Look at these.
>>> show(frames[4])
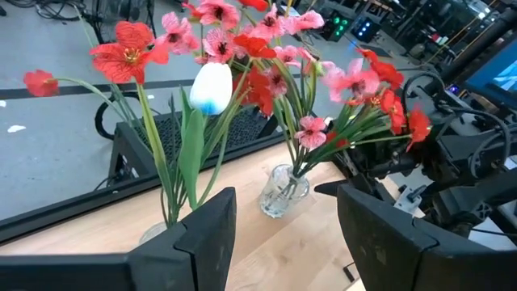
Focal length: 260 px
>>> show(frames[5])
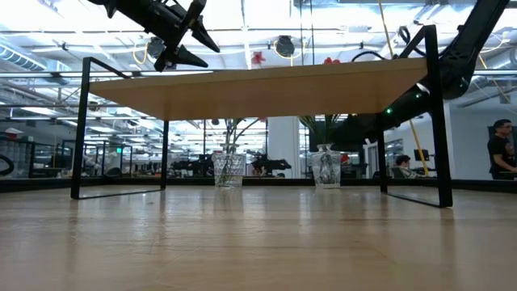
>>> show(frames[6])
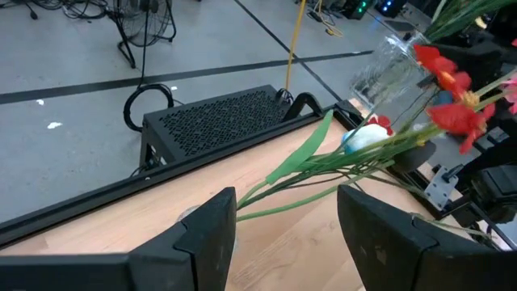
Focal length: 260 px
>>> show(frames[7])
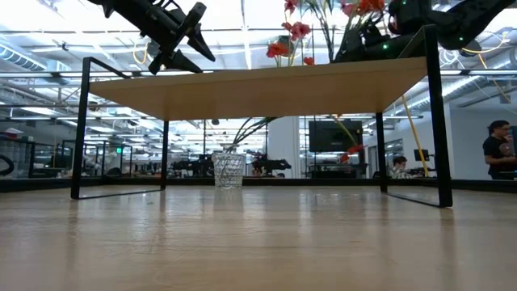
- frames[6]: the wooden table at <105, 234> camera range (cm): 31.3
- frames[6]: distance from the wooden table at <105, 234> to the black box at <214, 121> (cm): 61.0
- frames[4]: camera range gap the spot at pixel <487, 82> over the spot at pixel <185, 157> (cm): 69.6
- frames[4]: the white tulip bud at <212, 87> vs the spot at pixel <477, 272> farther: white tulip bud at <212, 87>
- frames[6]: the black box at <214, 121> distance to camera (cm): 89.0
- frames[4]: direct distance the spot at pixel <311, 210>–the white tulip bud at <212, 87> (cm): 38.1
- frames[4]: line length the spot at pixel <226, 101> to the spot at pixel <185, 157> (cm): 6.4
